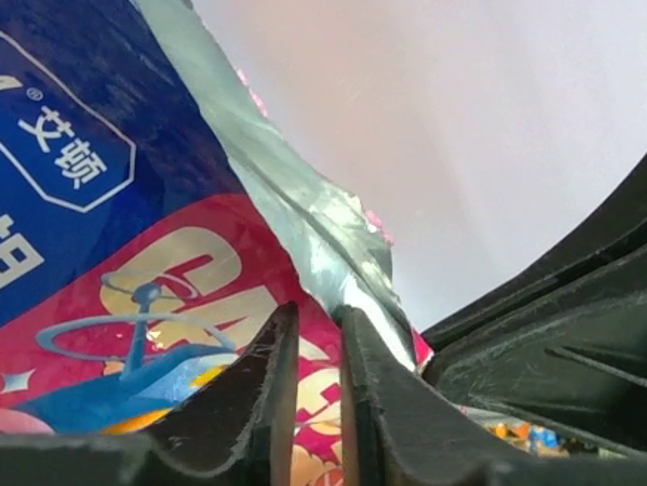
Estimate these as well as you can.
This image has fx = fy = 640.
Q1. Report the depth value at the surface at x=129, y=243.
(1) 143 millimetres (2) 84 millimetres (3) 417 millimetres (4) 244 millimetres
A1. 1

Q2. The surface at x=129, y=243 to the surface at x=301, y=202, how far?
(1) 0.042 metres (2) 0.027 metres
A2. 1

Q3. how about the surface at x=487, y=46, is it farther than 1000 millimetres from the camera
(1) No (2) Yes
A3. 1

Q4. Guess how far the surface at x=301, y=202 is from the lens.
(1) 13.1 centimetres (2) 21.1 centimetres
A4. 1

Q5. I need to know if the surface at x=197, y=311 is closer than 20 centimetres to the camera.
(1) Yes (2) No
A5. 1

